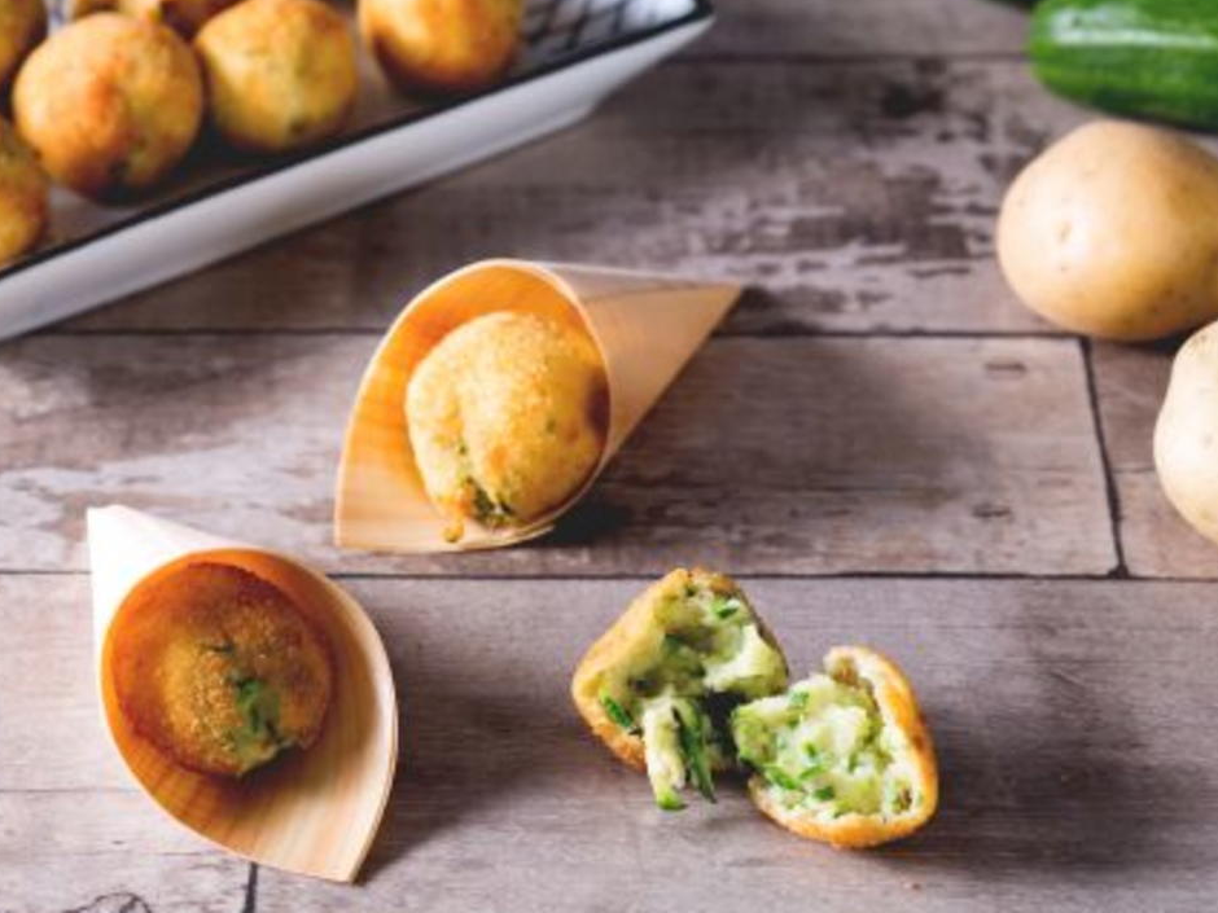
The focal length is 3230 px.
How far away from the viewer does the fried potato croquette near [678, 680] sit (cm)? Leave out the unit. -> 59.3
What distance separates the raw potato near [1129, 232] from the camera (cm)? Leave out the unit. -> 66.6
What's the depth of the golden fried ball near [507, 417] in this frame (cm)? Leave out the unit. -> 62.8
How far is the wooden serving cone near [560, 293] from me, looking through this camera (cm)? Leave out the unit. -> 65.8
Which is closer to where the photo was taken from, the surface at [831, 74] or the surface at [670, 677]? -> surface at [670, 677]
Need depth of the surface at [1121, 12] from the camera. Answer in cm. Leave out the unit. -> 74.9
